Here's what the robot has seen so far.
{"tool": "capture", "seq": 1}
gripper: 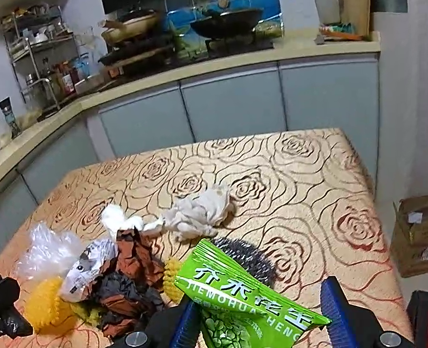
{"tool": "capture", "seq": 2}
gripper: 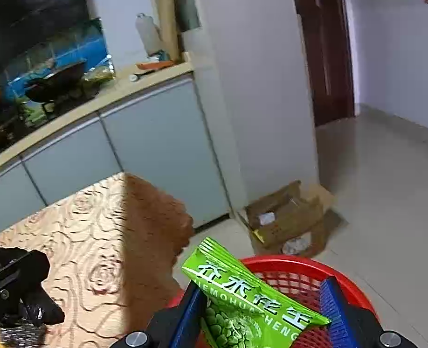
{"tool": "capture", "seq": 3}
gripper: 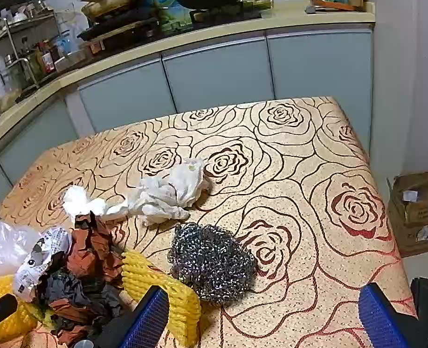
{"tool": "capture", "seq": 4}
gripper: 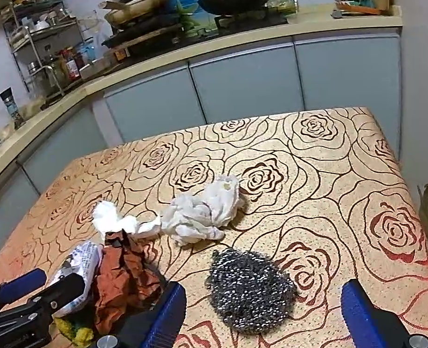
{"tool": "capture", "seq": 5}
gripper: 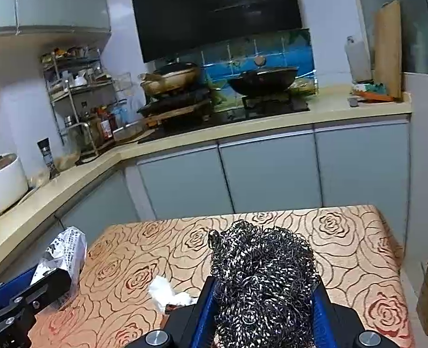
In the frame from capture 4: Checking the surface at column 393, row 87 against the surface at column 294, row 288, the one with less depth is the surface at column 294, row 288.
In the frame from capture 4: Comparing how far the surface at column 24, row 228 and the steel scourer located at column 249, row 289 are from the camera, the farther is the surface at column 24, row 228.
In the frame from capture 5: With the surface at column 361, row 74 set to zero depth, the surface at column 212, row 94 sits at 30.4 centimeters.
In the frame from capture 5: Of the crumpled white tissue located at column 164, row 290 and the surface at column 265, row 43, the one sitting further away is the surface at column 265, row 43.
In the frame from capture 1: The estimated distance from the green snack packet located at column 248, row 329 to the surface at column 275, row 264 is 18.9 centimeters.
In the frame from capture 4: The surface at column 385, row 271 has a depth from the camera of 18.5 centimeters.
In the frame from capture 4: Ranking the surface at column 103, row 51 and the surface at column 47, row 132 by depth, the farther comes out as the surface at column 103, row 51.
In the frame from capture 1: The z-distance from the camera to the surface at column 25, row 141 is 77.8 centimeters.
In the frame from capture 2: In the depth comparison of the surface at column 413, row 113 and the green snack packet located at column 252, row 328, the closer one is the green snack packet located at column 252, row 328.
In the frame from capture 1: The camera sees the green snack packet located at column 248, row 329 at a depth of 9.2 centimeters.
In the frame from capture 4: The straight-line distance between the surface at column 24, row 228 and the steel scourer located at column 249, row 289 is 48.9 centimeters.
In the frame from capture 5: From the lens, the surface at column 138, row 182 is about 123.1 centimeters away.
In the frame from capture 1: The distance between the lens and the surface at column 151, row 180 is 50.8 centimeters.
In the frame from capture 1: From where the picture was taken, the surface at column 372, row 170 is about 112.5 centimeters away.
